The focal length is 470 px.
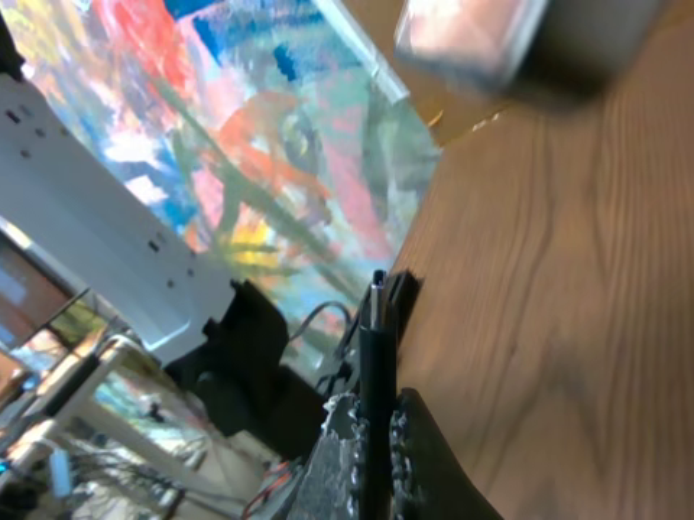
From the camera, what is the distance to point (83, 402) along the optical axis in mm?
1407

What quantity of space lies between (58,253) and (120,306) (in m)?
0.048

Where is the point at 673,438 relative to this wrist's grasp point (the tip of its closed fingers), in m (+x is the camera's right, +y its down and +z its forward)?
(0.166, 0.058, 0.140)

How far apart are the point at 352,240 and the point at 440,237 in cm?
52.1

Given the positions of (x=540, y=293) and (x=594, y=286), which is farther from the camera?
(x=540, y=293)

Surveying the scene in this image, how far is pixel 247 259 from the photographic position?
1.300m

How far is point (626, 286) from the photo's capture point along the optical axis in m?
0.323

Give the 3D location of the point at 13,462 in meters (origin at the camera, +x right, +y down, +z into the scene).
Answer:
(-0.853, 0.521, 1.229)

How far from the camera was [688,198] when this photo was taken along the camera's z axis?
1.114 feet

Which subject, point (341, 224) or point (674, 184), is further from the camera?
point (341, 224)

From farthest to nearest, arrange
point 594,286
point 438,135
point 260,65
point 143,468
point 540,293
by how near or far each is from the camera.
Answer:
1. point 143,468
2. point 260,65
3. point 438,135
4. point 540,293
5. point 594,286

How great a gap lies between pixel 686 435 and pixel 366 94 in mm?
714

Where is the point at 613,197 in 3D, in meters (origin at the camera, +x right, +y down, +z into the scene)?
(0.235, -0.055, 0.401)

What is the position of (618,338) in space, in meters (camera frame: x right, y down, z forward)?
(0.178, 0.052, 0.299)

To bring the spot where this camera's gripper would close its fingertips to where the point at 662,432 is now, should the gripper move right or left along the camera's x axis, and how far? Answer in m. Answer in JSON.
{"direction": "right", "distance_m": 0.164}

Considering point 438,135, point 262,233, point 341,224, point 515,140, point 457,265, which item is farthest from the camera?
point 262,233

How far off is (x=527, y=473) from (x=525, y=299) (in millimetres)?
151

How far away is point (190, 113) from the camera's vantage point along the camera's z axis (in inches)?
40.25

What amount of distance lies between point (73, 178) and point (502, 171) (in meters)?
0.470

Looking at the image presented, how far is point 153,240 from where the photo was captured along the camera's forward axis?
31.3 cm

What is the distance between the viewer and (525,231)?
1.495ft

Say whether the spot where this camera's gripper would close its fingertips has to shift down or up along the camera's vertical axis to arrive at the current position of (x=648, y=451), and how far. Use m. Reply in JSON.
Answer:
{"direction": "down", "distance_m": 0.066}

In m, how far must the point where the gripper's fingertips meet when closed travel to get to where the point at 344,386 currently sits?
0.342

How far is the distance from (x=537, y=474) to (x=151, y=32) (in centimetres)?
99.2

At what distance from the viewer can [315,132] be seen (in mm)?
922

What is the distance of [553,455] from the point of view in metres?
0.274

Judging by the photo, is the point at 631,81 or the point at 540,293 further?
the point at 631,81
